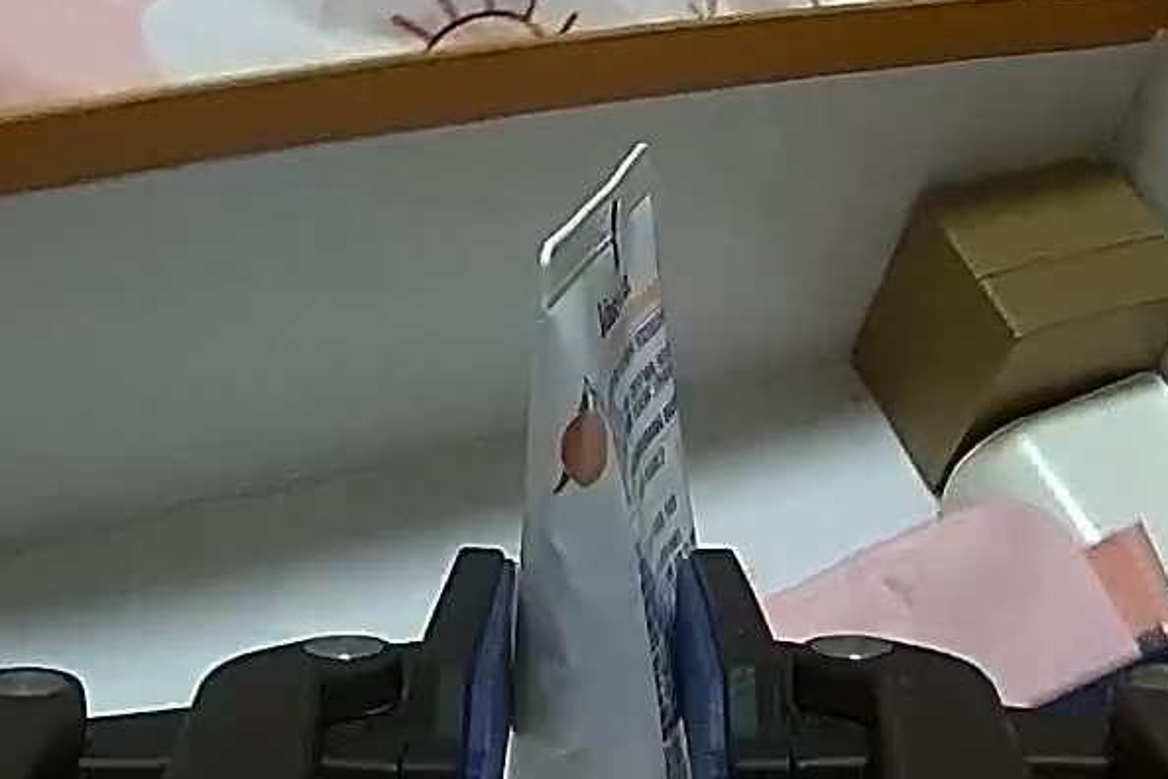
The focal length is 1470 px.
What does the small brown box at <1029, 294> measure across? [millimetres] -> 55
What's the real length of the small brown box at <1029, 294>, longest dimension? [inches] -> 3.2
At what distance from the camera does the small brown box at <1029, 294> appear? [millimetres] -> 315
